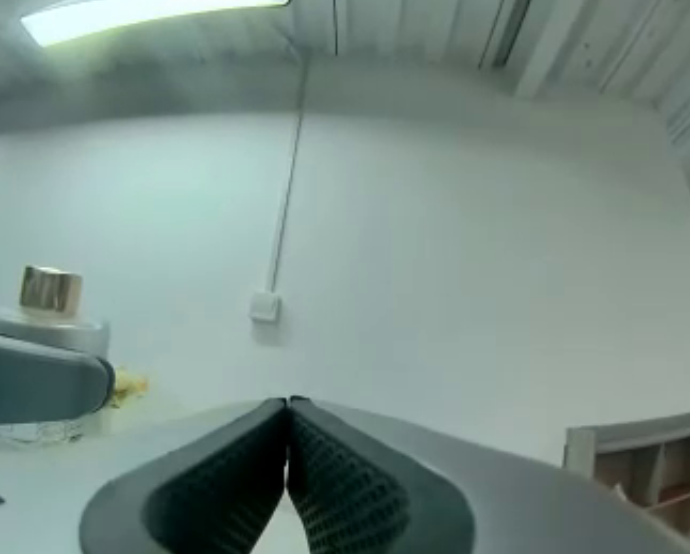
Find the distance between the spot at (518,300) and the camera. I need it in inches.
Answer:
40.5
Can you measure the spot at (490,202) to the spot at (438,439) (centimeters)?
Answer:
118.7
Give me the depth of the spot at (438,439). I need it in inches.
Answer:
3.7
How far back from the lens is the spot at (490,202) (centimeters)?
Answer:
112.6
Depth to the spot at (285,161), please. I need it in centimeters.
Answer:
116.8
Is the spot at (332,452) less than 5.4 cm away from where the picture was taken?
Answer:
Nope.
